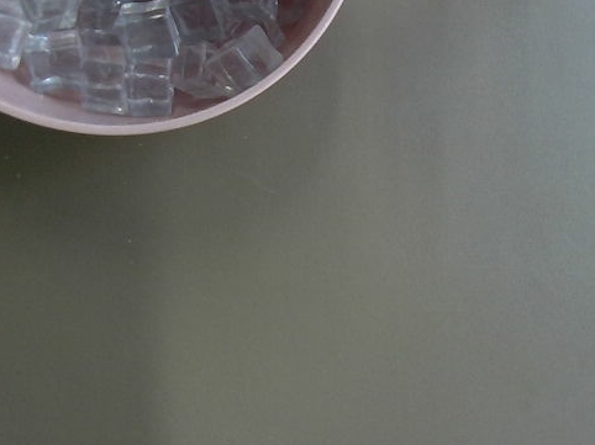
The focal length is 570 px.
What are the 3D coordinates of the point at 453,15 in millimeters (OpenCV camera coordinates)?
(90, -120, 325)

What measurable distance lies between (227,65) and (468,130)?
0.15 meters

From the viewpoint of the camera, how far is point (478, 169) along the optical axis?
32.7 centimetres

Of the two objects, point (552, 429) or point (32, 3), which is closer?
point (32, 3)

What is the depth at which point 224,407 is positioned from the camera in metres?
0.32

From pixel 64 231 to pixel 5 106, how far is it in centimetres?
10.7

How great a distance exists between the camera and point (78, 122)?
0.22 metres

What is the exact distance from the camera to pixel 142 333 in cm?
31.4

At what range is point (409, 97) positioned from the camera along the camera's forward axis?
0.32 m

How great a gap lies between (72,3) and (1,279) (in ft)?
0.49

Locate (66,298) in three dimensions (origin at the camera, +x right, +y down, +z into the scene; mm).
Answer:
(-124, 41, 310)

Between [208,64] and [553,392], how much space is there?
0.877ft

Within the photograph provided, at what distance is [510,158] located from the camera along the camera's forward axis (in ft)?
1.08

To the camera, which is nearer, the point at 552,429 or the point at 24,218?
the point at 24,218

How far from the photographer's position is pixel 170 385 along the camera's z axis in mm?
315

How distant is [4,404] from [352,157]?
23.0cm

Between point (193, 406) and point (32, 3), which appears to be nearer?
point (32, 3)

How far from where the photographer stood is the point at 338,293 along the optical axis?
32.2cm

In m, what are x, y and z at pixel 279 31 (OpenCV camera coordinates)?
(-0.008, -0.088, 0.263)

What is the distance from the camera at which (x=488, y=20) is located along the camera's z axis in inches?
12.85

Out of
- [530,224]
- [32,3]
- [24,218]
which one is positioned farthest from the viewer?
[530,224]

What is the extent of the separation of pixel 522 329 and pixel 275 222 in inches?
6.18

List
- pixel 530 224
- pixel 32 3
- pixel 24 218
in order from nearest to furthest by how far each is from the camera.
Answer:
pixel 32 3 → pixel 24 218 → pixel 530 224
